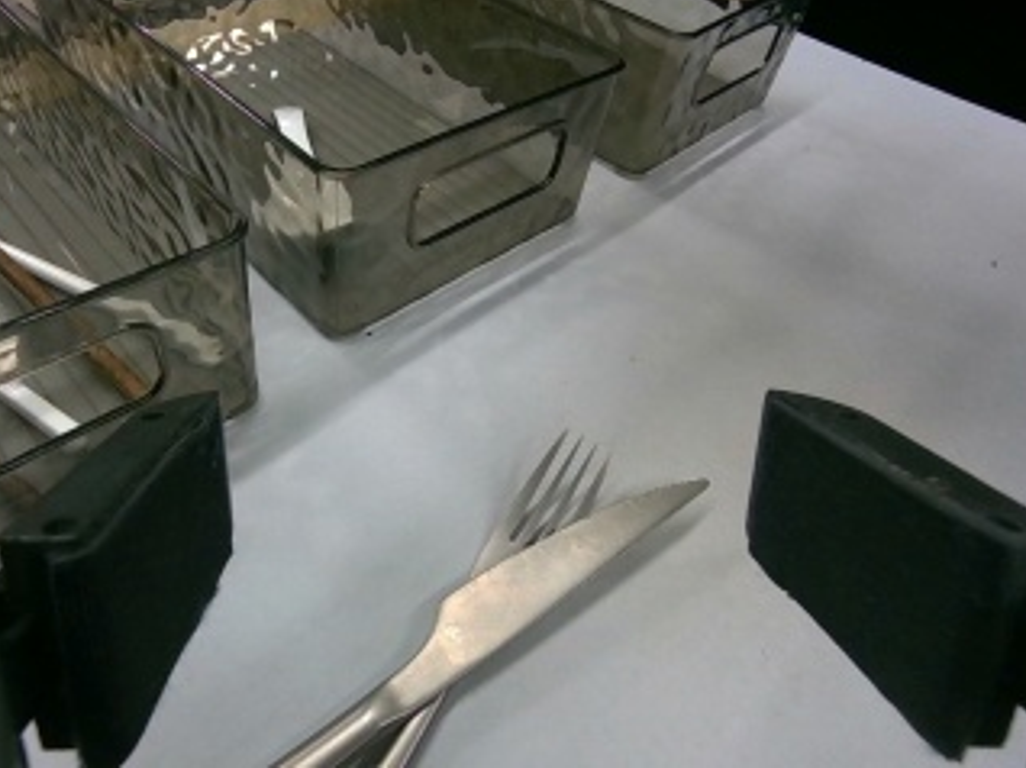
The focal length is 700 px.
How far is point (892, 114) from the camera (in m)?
0.453
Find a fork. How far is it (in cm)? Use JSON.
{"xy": [543, 511], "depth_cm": 23.3}
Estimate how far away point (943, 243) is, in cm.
36.1
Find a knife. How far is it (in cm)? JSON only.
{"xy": [504, 598], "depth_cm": 20.2}
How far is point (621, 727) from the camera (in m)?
0.190
